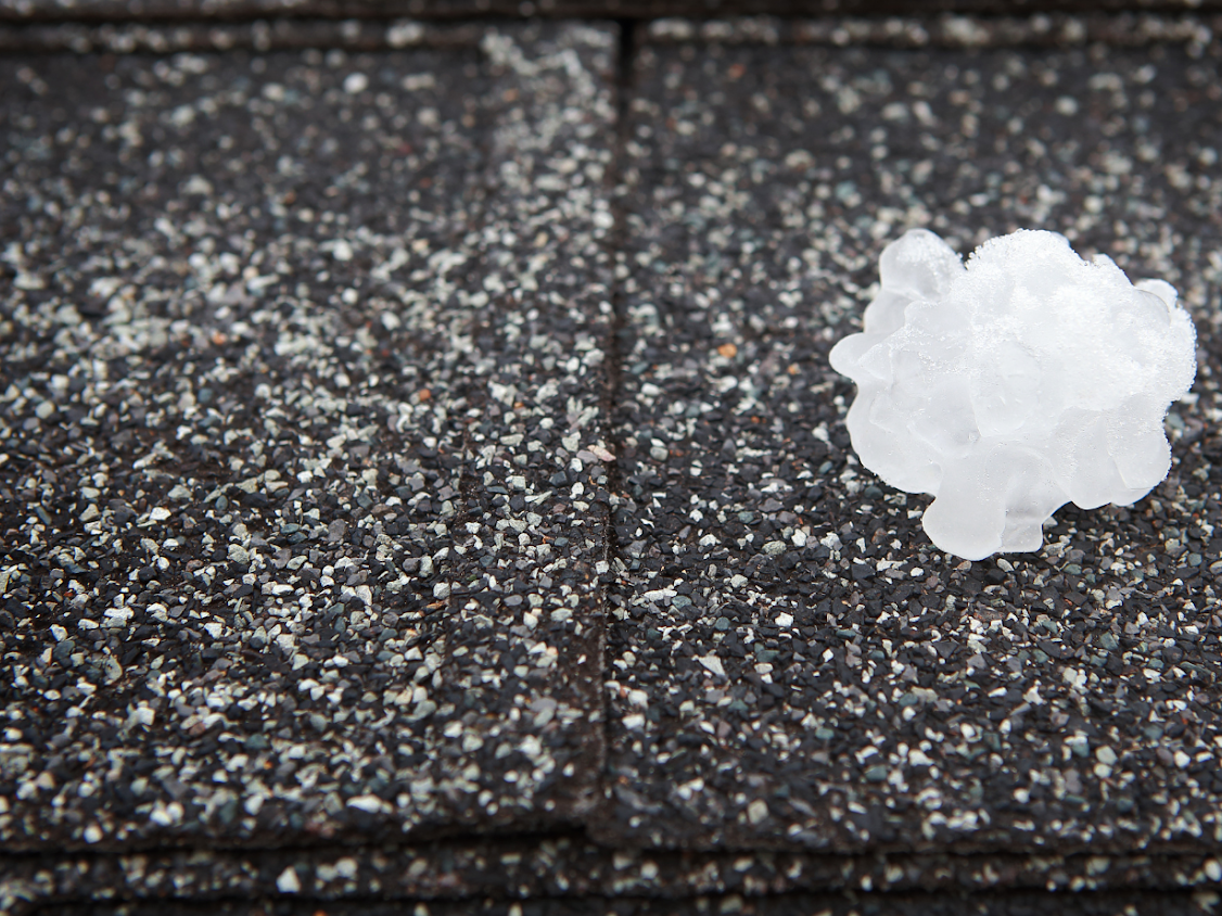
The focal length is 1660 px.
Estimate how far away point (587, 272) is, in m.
0.248
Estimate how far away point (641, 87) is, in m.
0.274
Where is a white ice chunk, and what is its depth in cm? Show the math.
Location: (1014, 385)
Endpoints: (857, 389), (1191, 379)
Span in pixels = sqrt((1191 - 857)^2 + (389 - 379)^2) = 334 px
True span: about 4.3 cm
Depth = focal length * true span / span in pixels = 1660 * 4.3 / 334 = 21.4 cm
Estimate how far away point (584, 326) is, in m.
0.242
